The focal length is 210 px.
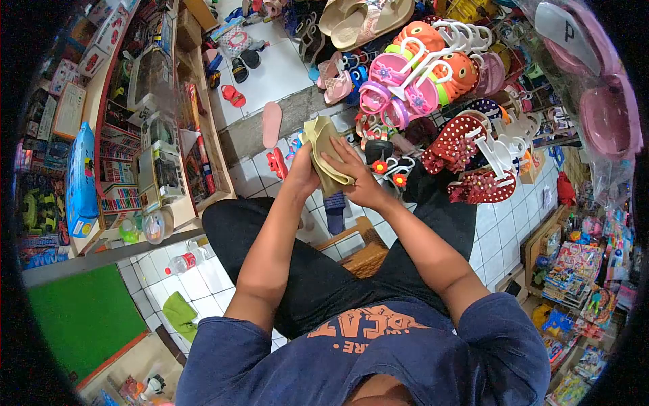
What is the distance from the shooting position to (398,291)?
40.4 cm

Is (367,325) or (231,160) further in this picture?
(231,160)

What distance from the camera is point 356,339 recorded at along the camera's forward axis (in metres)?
0.25

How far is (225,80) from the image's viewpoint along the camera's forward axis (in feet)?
3.05

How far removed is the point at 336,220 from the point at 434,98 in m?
0.78

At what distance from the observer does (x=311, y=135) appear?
407 millimetres

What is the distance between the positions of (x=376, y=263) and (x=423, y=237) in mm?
205

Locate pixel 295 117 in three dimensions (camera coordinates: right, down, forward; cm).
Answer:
(-18.5, -40.7, 97.1)

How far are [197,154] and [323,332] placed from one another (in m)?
0.69

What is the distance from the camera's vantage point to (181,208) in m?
0.45

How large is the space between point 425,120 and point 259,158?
76.0 cm

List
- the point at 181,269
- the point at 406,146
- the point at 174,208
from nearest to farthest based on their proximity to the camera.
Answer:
the point at 174,208 < the point at 406,146 < the point at 181,269

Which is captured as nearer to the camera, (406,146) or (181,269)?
(406,146)

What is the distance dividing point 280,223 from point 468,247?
442 mm

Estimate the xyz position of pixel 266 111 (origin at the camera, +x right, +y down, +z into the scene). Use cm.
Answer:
(-31.3, -42.2, 89.6)

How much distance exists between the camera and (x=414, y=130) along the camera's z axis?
0.64m

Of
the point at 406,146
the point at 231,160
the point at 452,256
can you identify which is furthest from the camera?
the point at 231,160

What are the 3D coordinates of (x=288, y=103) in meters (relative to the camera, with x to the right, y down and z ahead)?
(-0.215, -0.479, 0.940)

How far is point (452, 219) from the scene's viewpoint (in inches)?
16.31

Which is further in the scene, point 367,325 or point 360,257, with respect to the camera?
point 360,257

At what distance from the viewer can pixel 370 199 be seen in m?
0.42

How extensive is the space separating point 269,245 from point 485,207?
125.0 cm

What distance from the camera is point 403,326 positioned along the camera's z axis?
270 mm
